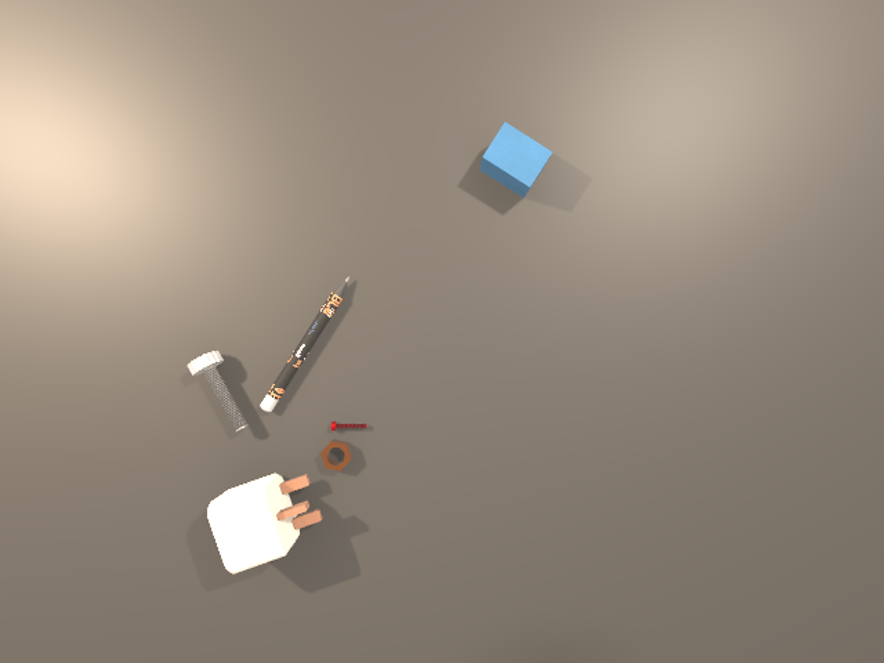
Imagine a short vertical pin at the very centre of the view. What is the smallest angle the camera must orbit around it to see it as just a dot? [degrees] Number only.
1

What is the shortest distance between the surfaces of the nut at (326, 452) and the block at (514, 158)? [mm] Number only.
184

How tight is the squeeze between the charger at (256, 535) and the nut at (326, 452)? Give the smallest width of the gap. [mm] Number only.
11

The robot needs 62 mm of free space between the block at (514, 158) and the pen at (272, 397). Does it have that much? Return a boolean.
true

